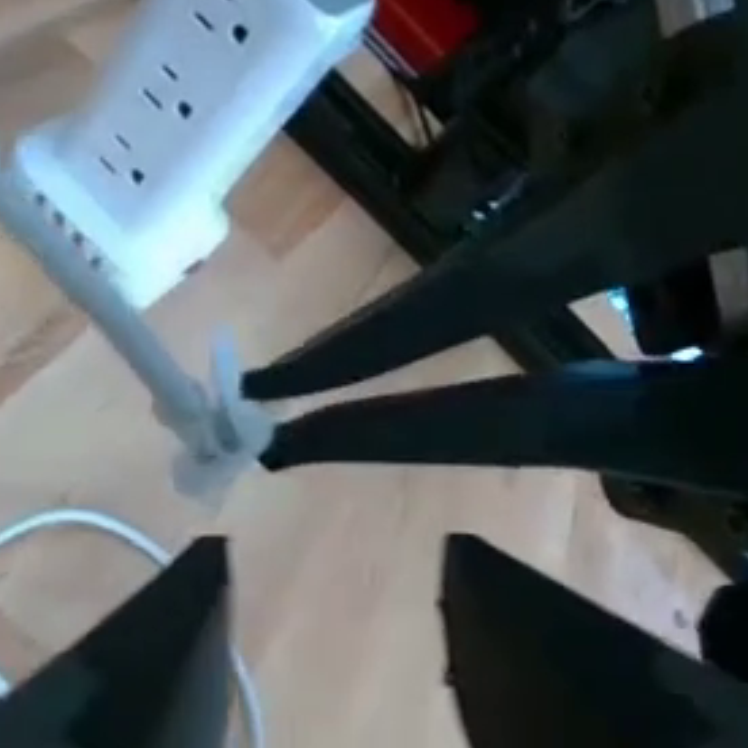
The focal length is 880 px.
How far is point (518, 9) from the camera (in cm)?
46.5
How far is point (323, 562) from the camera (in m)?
0.366
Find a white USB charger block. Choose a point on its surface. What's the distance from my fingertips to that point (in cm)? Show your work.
Where the fingertips would meet: at (347, 575), depth ≈ 10.9 cm
White USB charger block: at (256, 4), depth ≈ 28.5 cm
Forward = object depth - fingertip depth = 28.5 - 10.9 = 17.6 cm
Right of the fingertips ≈ -1.2 cm
Down from the fingertips ≈ -15.5 cm
Distance = sqrt(forward^2 + right^2 + down^2) = sqrt(17.6^2 + (-1.2)^2 + (-15.5)^2) = 23.5 cm
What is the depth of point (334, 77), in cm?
55.1
